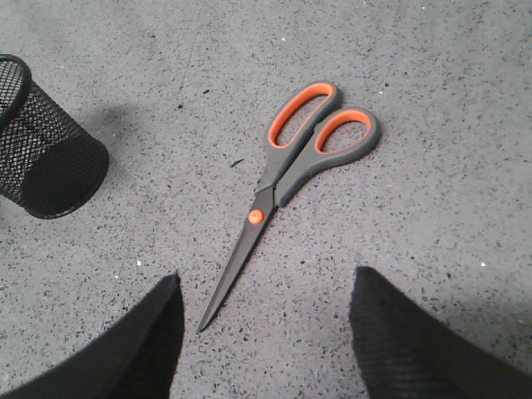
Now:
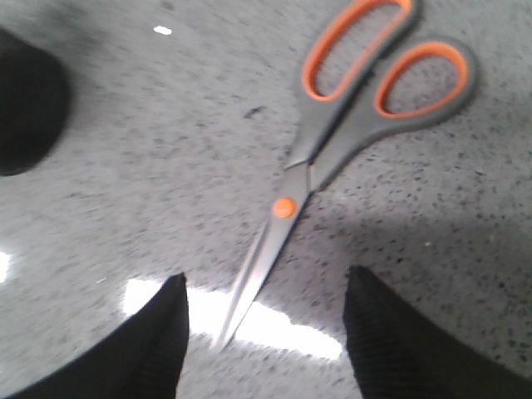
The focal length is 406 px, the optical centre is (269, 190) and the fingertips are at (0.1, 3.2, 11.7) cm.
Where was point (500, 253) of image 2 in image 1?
[408, 236]
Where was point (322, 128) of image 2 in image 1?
[281, 164]
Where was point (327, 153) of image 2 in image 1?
[286, 179]
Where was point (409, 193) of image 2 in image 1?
[343, 203]
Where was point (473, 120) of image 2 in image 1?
[381, 156]
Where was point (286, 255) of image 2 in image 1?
[257, 253]
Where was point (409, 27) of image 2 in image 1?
[334, 104]
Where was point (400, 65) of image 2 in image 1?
[330, 124]
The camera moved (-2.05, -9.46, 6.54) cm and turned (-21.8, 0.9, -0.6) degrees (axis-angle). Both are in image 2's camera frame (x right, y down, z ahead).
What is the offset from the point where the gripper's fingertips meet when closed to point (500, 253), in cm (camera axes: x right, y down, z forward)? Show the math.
Match in image 1: (408, 236)
Lens distortion: small
With the camera's turn undone = (408, 236) rotated by (21.8, -0.9, 0.6) degrees = (405, 80)
Disparity in y = 80 - 253 = -173 px
Pixels from centre = 80 - 190 = -110 px
Depth = (focal length × move down - pixels from centre × move ahead) / disparity = (406 × (-9.46) - (-110) × 6.54) / (-173) = (-3840.76 - (-719.4)) / (-173) = -3121.36 / (-173) = 18.0 cm
Right of the camera = (x - centre x) × depth / focal length = (500 - 269) × 18.0 / 406 = 10.2 cm
Down from the camera = (y - centre y) × depth / focal length = (253 - 190) × 18.0 / 406 = 2.8 cm
From the fingertips = (right, down, depth) - fingertips = (10.2, 2.8, 18.0) - (0.1, 3.2, 11.7) = (10.1, -0.4, 6.3) cm
Between the fingers? no
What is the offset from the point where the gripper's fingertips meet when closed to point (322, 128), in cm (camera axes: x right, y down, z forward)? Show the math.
Match in image 1: (281, 164)
Lens distortion: small
With the camera's turn undone = (281, 164) rotated by (21.8, -0.9, 0.6) degrees = (277, -3)
Disparity in y = -3 - 128 = -131 px
Pixels from centre = -3 - 190 = -193 px
Depth = (focal length × move down - pixels from centre × move ahead) / disparity = (406 × (-9.46) - (-193) × 6.54) / (-131) = (-3840.76 - (-1262.22)) / (-131) = -2578.54 / (-131) = 19.7 cm
Right of the camera = (x - centre x) × depth / focal length = (322 - 269) × 19.7 / 406 = 2.6 cm
Down from the camera = (y - centre y) × depth / focal length = (128 - 190) × 19.7 / 406 = -3.0 cm
From the fingertips = (right, down, depth) - fingertips = (2.6, -3.0, 19.7) - (0.1, 3.2, 11.7) = (2.5, -6.2, 8.0) cm
Between the fingers? no
